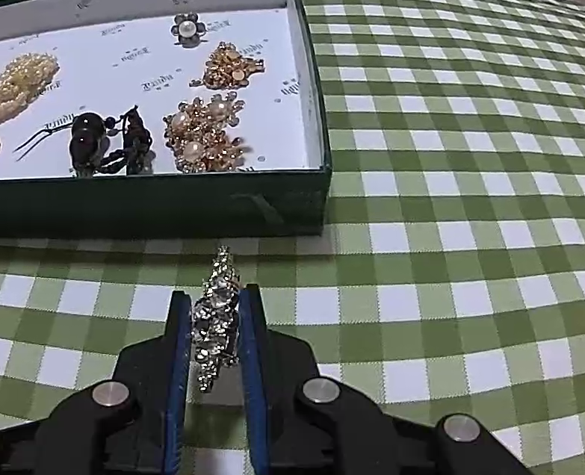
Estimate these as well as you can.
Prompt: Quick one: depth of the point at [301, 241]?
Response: That's 6.9 in.

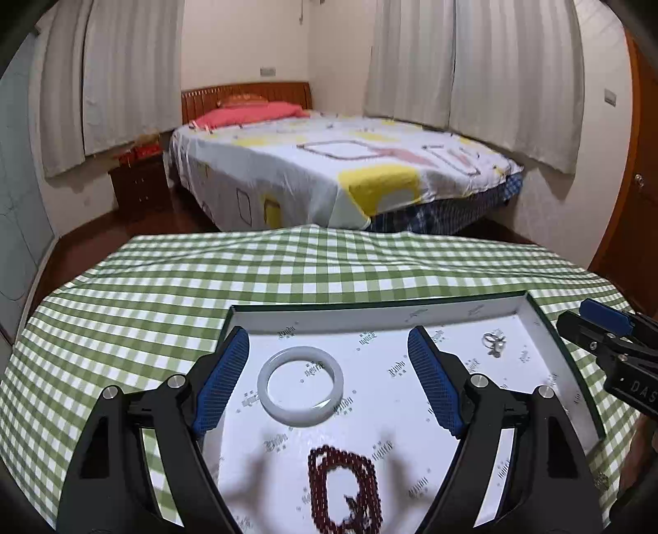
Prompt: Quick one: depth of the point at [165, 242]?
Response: That's 16.0 in.

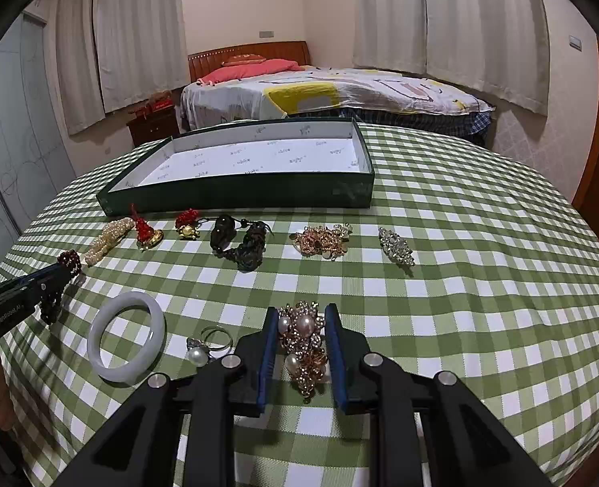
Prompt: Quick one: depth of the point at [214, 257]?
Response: That's 7.2 in.

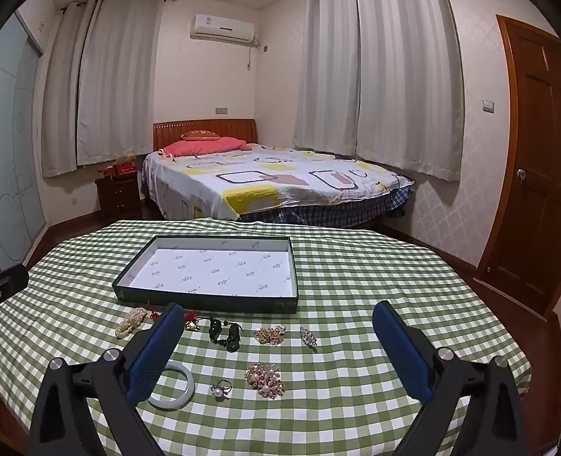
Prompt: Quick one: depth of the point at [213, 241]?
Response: That's 20.6 in.

